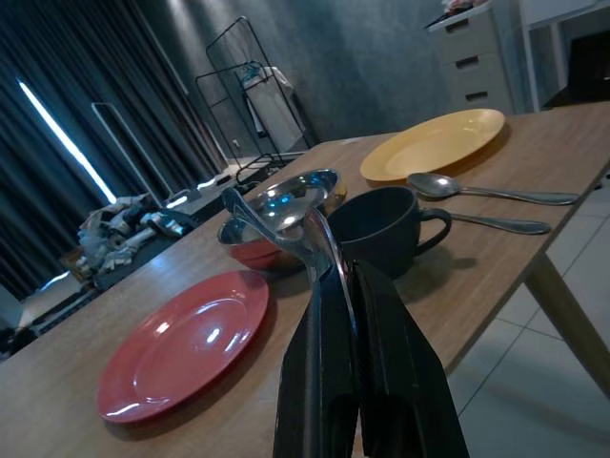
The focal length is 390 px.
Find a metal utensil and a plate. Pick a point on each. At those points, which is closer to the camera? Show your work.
Metal utensil: pixel (519, 226), depth ≈ 34.4 cm
Plate: pixel (187, 343), depth ≈ 42.6 cm
Comparison: 34.4 < 42.6
Answer: metal utensil
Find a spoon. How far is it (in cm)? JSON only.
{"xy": [431, 185], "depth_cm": 46.9}
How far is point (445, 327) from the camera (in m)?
0.287
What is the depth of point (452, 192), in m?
0.445
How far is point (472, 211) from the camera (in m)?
0.401
